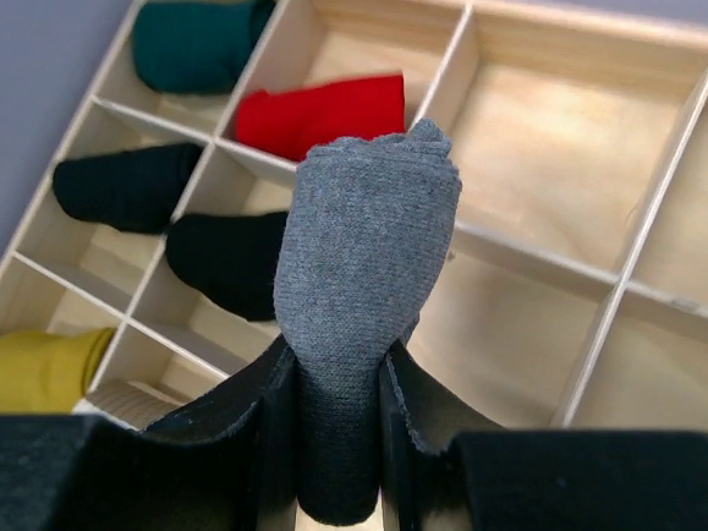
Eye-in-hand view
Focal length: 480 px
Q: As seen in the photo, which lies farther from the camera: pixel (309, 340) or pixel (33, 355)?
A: pixel (33, 355)
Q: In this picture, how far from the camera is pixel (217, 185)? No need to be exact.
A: about 281mm
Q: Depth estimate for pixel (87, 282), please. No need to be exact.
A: about 304mm
